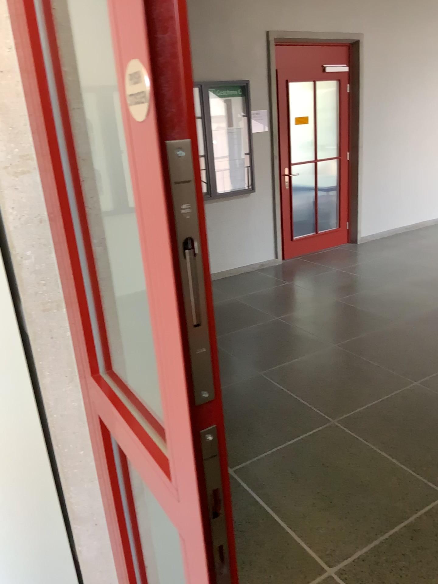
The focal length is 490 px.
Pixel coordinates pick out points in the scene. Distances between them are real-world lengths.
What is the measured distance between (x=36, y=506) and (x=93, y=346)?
638mm

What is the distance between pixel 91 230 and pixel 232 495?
1.60m

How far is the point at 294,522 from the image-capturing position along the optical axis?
2.01 metres

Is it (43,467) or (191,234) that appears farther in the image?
(43,467)

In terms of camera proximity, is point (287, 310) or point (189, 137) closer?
point (189, 137)

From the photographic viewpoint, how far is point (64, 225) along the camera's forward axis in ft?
3.16

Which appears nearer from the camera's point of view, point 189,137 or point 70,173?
point 189,137

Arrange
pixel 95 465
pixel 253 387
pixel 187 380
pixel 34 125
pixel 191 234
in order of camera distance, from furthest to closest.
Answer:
pixel 253 387 > pixel 95 465 > pixel 34 125 > pixel 187 380 > pixel 191 234

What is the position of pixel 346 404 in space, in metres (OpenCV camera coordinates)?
(0.75, 0.68, 2.81)

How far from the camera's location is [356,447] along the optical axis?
96.1 inches

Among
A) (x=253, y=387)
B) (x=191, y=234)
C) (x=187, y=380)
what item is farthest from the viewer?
(x=253, y=387)

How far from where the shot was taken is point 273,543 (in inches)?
75.7

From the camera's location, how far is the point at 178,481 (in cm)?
66

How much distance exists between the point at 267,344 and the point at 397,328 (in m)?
1.02

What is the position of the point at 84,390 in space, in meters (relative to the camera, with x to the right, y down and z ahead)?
(-0.28, 0.22, 1.03)

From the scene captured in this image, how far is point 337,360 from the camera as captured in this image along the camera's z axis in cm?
332

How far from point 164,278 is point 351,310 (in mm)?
3818

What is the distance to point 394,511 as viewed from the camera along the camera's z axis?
203cm

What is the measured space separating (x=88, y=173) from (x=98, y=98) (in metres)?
0.19

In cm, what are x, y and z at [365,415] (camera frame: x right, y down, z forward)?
(81, 72, 269)

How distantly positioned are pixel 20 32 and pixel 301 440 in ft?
7.26

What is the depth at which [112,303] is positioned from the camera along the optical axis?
1.14 metres

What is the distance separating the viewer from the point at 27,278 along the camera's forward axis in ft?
3.61
